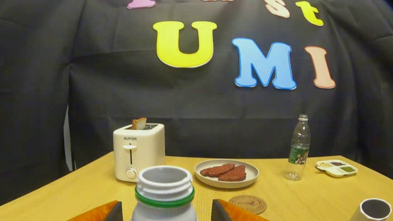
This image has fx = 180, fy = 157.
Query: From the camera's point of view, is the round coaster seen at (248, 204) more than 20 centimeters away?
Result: Yes
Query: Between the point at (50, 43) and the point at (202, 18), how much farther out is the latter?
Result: By about 26.9 centimeters.
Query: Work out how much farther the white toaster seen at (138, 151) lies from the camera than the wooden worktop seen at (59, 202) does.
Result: By about 17.4 centimeters.
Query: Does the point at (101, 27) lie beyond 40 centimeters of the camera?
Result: Yes
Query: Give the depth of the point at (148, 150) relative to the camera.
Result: Looks like 44.2 centimeters.
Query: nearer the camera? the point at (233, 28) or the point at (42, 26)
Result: It's the point at (42, 26).
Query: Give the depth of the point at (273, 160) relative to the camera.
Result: 68.0 centimeters or so.
